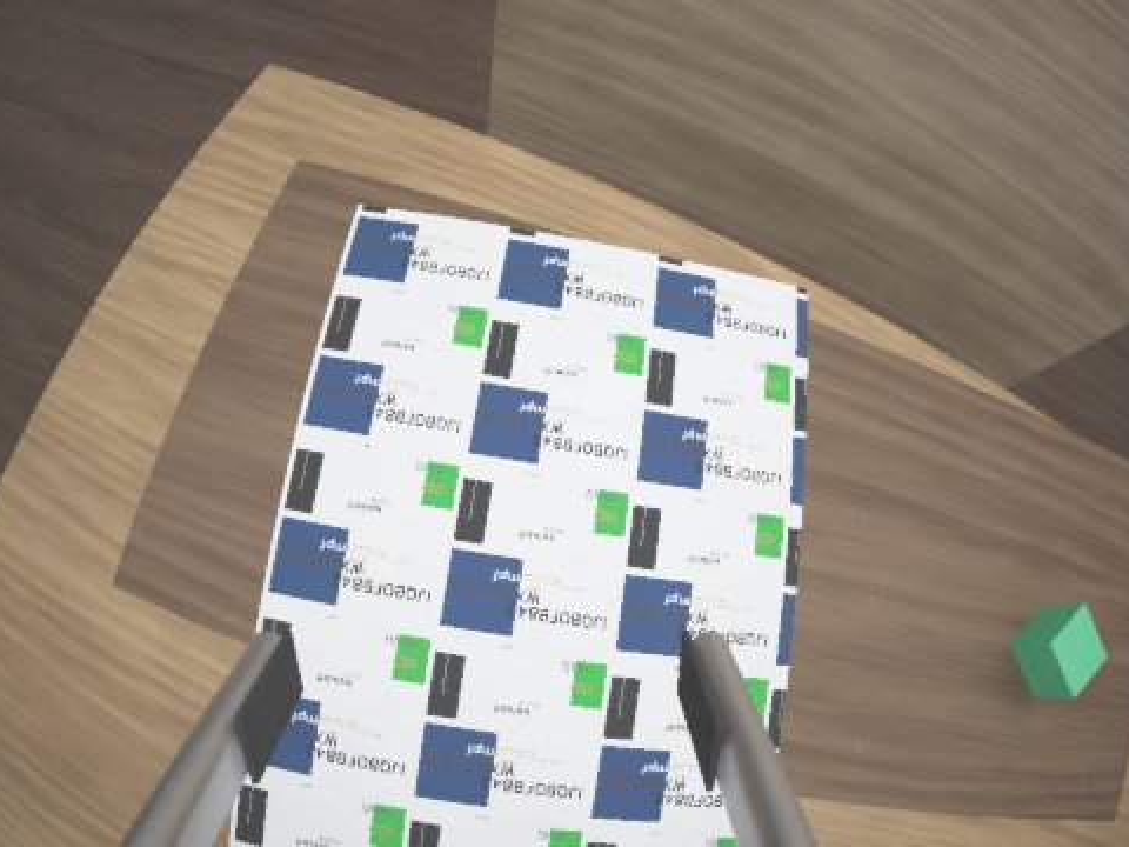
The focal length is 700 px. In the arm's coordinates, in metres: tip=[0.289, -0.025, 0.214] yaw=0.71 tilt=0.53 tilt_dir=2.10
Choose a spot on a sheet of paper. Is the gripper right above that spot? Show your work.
Sheet of paper: pixel (528, 539)
Going straight down, the gripper lands at: (475, 638)
Gap right in the image ~ 0.020 m
Gap up in the image ~ 0.038 m
Image right, in the arm's axes = (cos(yaw), sin(yaw)) = (cos(0.71), sin(0.71)) = (0.758, 0.652)
Image up, in the arm's axes = (-sin(yaw), cos(yaw)) = (-0.652, 0.758)
Move = gap right * image right + gap up * image up = 0.020 * (0.758, 0.652) + 0.038 * (-0.652, 0.758) = (-0.010, 0.042) m
New position = tip + move = (0.289, -0.025) + (-0.010, 0.042) = (0.279, 0.017) m
Distance to move = sqrt((-0.010)**2 + 0.042**2) = 0.043 m
Lined up (within 0.02 m)? 0.043 >= 0.02, so no
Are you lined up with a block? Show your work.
Block: pixel (1059, 650)
Going straight down, the gripper lands at: (475, 638)
Gap right in the image ~ 0.256 m
Gap up in the image ~ -0.026 m
Image right, in the arm's axes = (cos(yaw), sin(yaw)) = (cos(0.71), sin(0.71)) = (0.758, 0.652)
Image up, in the arm's axes = (-sin(yaw), cos(yaw)) = (-0.652, 0.758)
Move = gap right * image right + gap up * image up = 0.256 * (0.758, 0.652) + (-0.026) * (-0.652, 0.758) = (0.211, 0.147) m
New position = tip + move = (0.289, -0.025) + (0.211, 0.147) = (0.500, 0.122) m
Distance to move = sqrt(0.211**2 + 0.147**2) = 0.257 m
Lined up (within 0.02 m)? 0.257 >= 0.02, so no
